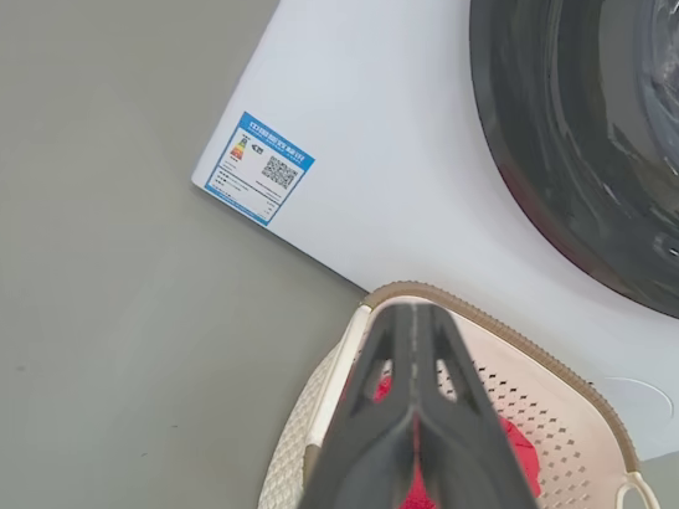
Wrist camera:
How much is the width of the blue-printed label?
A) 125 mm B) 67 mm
B) 67 mm
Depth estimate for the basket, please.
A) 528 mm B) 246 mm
A) 528 mm
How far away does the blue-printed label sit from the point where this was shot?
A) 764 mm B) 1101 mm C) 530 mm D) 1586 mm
C) 530 mm
